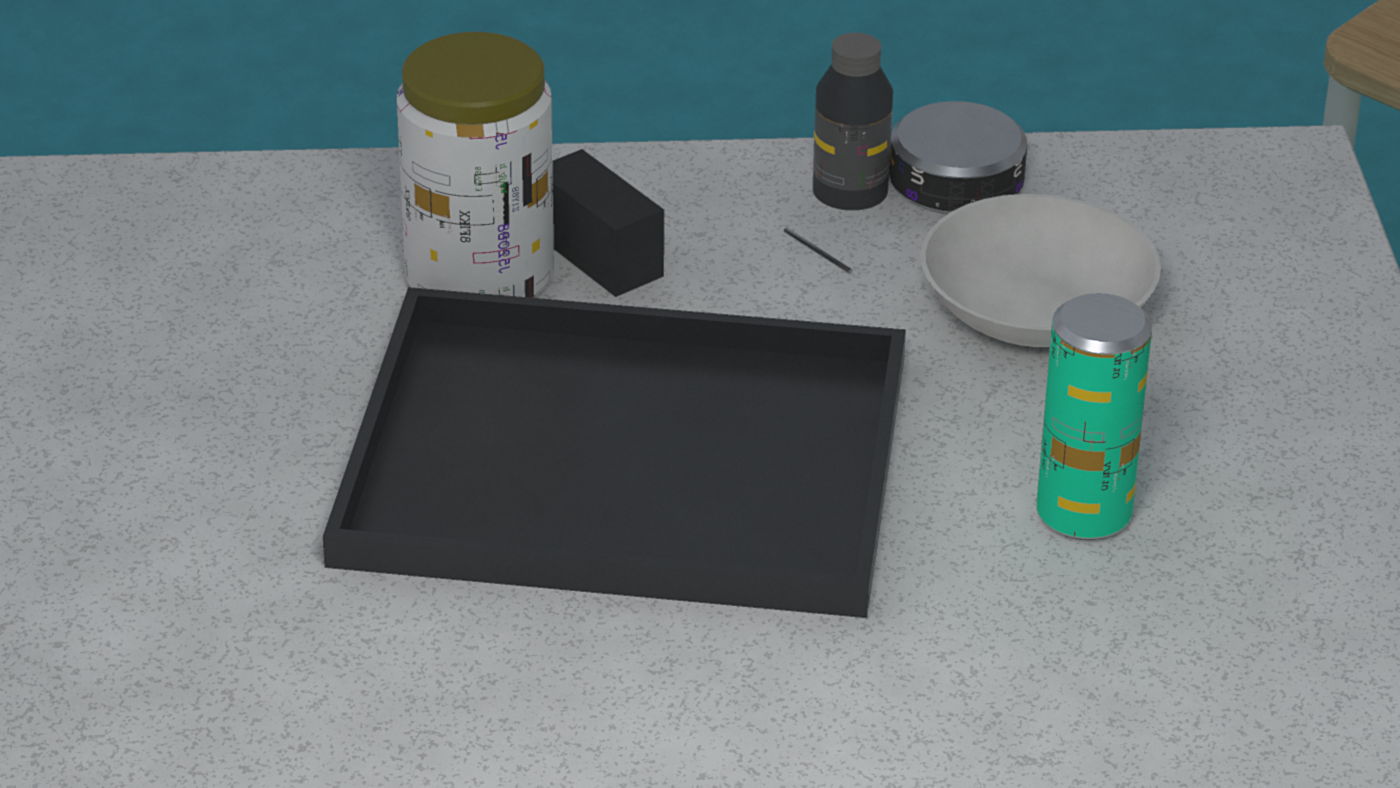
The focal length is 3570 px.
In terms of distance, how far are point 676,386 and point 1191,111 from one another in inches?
69.82

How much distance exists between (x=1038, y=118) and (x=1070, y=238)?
5.154 ft

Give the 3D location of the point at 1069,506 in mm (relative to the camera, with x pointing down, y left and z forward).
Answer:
(61, -201, 1939)

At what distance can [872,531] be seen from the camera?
192.4 cm

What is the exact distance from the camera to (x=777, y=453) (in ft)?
6.59

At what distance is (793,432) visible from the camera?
6.645 ft

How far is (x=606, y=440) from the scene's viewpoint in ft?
6.62

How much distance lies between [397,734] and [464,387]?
0.966 ft

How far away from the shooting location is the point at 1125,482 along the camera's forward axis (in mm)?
1935

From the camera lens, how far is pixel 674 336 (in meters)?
2.09

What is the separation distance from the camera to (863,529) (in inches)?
75.81

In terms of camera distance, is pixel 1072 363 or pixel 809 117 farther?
pixel 809 117

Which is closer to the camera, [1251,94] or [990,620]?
[990,620]

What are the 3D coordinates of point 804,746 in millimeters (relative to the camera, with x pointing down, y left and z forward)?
(180, -53, 1819)

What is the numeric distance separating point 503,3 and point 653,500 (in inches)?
78.11

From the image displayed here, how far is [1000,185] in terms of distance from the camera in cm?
220.1

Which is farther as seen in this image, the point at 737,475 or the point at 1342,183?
the point at 1342,183

